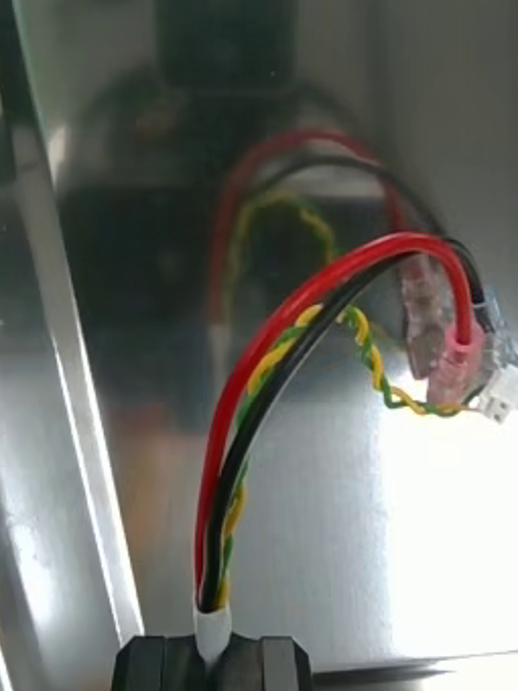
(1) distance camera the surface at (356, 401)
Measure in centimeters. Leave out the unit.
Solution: 13.4
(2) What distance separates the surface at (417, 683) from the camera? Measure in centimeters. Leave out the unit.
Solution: 16.0
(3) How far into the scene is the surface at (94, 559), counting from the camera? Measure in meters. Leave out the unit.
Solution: 0.146
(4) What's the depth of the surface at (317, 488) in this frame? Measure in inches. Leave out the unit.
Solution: 5.6
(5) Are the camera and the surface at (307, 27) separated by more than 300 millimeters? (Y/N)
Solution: N
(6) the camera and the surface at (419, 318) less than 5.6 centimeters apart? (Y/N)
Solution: N
